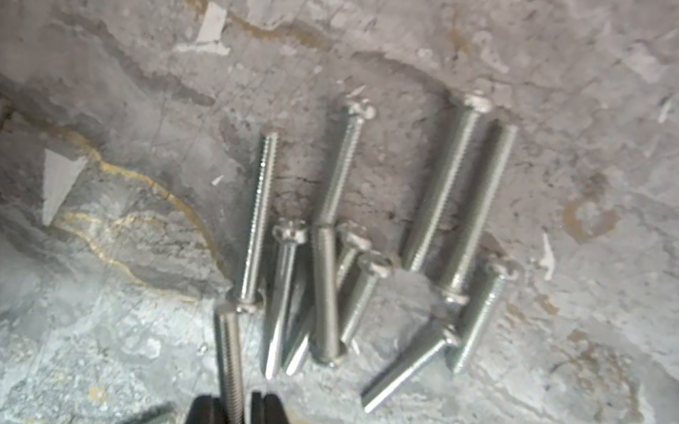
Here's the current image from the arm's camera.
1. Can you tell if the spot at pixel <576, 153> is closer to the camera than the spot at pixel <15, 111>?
nope
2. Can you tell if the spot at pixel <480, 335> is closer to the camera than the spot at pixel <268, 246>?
nope
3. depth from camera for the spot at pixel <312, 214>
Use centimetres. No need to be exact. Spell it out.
twelve centimetres
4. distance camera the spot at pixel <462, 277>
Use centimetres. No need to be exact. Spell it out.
thirteen centimetres
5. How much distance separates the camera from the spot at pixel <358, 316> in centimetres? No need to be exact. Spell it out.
thirteen centimetres
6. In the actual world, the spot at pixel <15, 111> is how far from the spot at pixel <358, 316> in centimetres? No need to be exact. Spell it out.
ten centimetres
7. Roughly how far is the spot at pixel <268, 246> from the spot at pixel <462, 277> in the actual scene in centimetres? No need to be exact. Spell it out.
five centimetres
